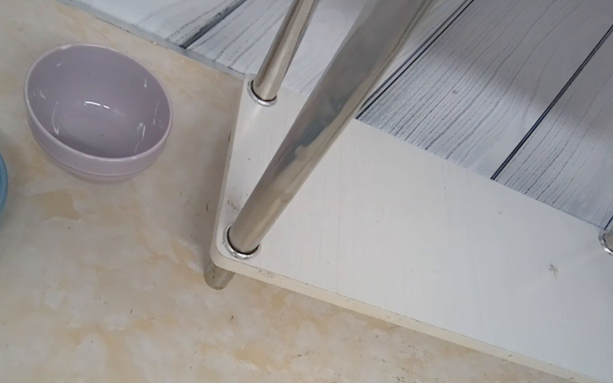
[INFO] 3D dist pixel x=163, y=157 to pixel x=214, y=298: 5.6 inches.
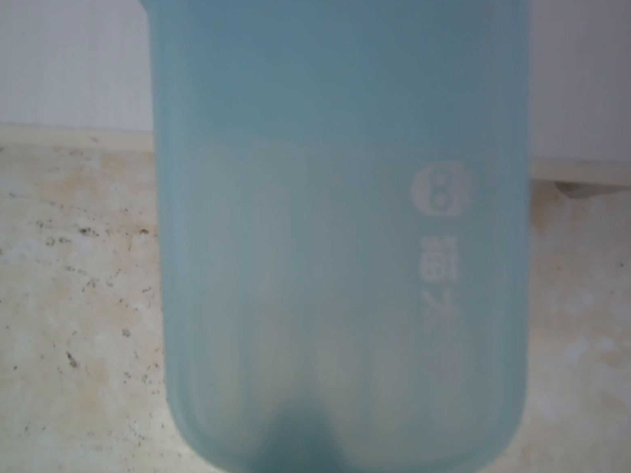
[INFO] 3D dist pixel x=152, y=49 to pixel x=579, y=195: 6.8 inches.
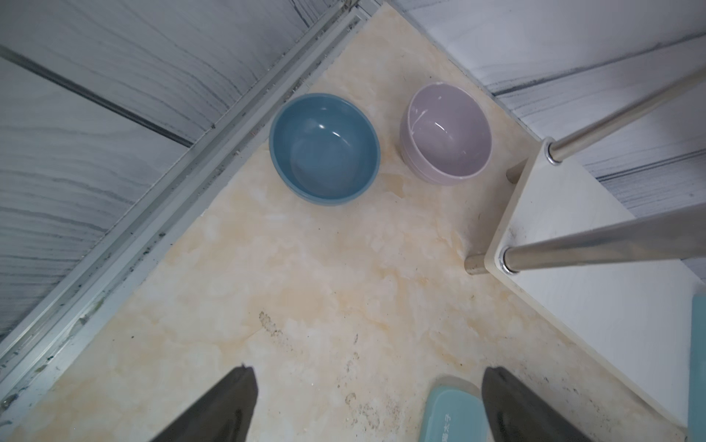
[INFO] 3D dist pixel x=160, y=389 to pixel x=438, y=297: 11.5 inches.
